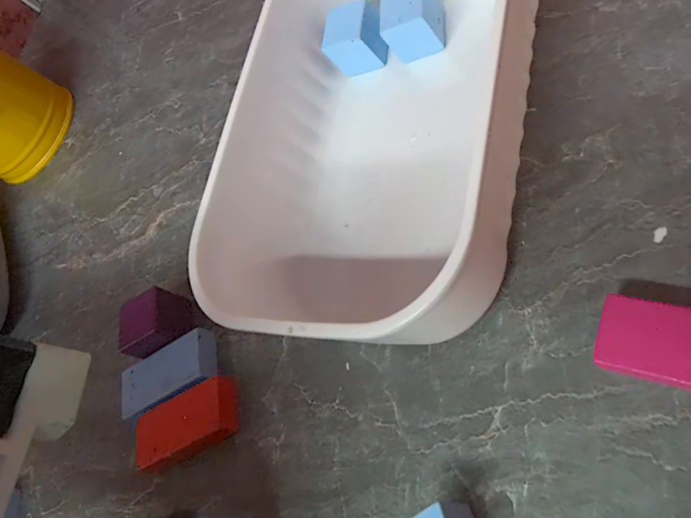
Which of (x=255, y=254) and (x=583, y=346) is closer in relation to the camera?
(x=583, y=346)

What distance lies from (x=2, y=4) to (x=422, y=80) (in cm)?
61.8

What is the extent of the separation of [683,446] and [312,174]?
249mm

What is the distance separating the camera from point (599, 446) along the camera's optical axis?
0.872ft

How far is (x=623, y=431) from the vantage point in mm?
262

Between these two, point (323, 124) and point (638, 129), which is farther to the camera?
point (323, 124)

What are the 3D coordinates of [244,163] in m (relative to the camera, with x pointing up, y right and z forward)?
(0.051, -0.053, 0.377)

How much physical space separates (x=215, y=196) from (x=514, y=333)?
0.563ft

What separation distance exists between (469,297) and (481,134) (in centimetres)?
6.6

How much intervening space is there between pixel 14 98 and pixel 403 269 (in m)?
0.396

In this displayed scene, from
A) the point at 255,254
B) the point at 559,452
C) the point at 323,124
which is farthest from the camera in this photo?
the point at 323,124

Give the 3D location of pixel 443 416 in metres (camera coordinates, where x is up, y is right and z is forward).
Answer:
(-0.068, 0.048, 0.313)

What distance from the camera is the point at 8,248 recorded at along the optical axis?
59.6 cm

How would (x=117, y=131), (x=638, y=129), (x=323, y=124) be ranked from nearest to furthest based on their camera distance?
(x=638, y=129)
(x=323, y=124)
(x=117, y=131)

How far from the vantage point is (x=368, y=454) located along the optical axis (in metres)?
0.331

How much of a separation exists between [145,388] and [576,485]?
0.258 meters

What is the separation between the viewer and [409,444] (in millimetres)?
319

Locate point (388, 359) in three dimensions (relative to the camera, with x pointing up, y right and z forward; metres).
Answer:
(-0.046, 0.025, 0.341)

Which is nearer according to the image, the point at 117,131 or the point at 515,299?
the point at 515,299

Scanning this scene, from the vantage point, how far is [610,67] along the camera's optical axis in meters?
0.314

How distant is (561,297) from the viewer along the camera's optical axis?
0.966ft

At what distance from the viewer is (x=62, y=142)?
61.1 cm

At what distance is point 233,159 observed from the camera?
370 mm
